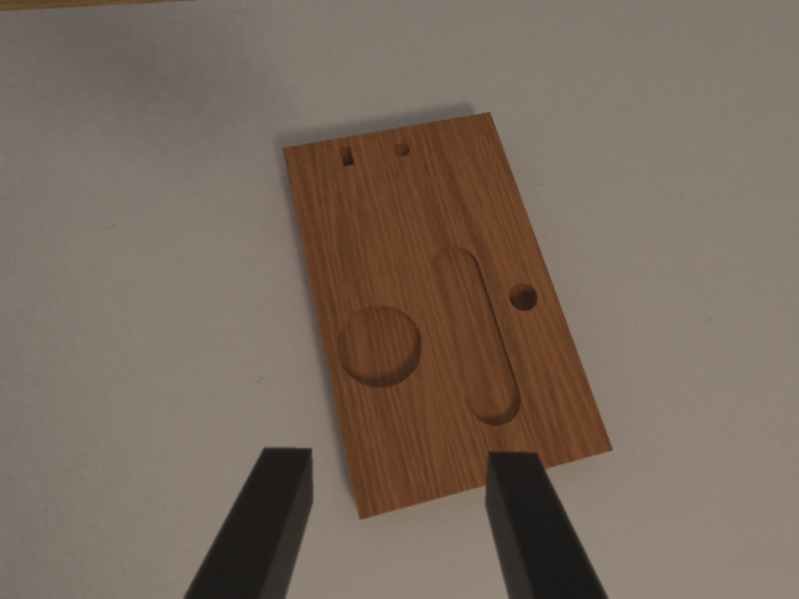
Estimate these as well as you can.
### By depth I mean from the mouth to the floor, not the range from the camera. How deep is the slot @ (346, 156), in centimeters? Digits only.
0.7

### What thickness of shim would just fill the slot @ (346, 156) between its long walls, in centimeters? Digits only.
0.6

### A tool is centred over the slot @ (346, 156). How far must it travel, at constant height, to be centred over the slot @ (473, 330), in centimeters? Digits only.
11.4

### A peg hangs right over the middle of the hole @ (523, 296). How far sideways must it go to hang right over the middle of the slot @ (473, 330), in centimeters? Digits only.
3.1

